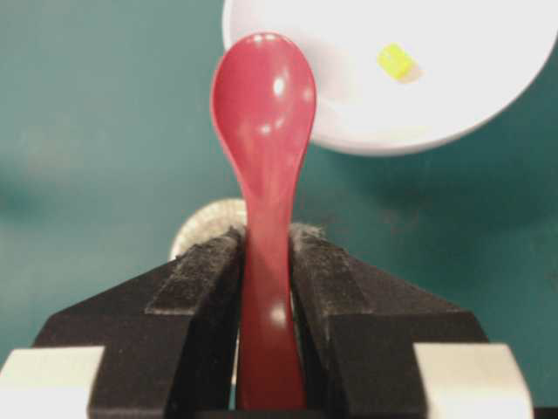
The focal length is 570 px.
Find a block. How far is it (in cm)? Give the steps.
Pixel: (394, 59)
Edges: (383, 49), (407, 74)
Size in the image = √((407 - 383)² + (74 - 49)²) = 35 px
Actual size ≈ 1.9 cm
Depth = focal length × actual size / size in the image = 570 × 1.9 / 35 = 30.9 cm
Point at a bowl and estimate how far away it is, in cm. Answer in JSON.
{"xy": [436, 78], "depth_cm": 30.4}
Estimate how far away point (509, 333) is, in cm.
26.8
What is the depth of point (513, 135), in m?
0.302
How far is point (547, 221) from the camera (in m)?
0.283
